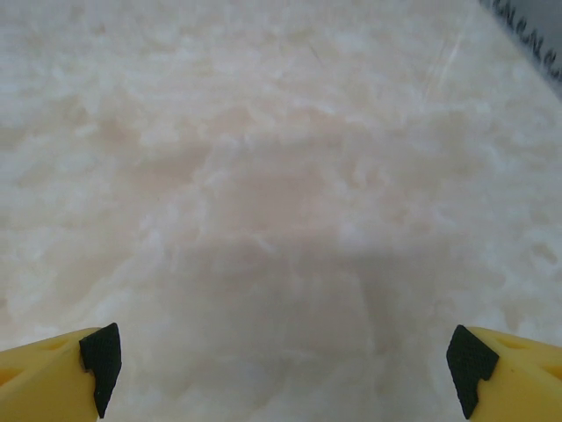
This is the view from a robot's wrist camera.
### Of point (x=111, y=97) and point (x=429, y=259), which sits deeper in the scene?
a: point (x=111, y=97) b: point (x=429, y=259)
a: point (x=111, y=97)

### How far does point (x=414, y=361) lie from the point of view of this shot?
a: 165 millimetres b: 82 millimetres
a: 165 millimetres

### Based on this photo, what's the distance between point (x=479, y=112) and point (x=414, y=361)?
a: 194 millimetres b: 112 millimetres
a: 194 millimetres

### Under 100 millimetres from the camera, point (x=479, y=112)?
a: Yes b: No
b: No

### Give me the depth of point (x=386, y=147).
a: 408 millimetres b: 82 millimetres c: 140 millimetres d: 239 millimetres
d: 239 millimetres

